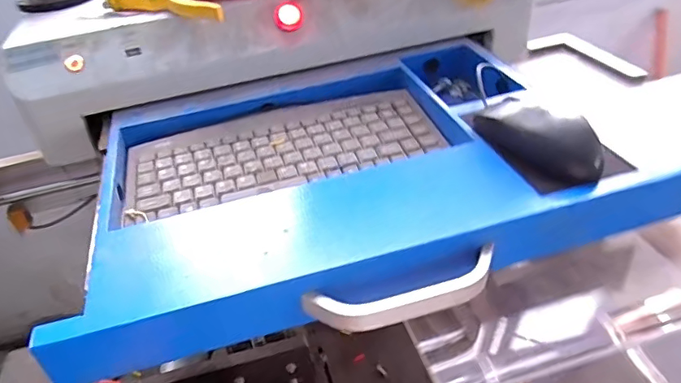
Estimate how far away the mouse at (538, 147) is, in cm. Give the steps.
Opposite edges: (477, 112), (600, 178)
True span: about 11.3 cm
Span in the image = sqrt((600 - 477)^2 + (178 - 112)^2) = 140 px
Focal length: about 510 px
Depth = focal length * true span / span in the image = 510 * 11.3 / 140 = 41.2 cm
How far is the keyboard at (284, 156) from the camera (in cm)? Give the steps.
Opposite edges: (125, 187), (424, 113)
True span: about 30.1 cm
Span in the image = sqrt((424 - 125)^2 + (187 - 113)^2) = 308 px
Depth = focal length * true span / span in the image = 510 * 30.1 / 308 = 49.8 cm
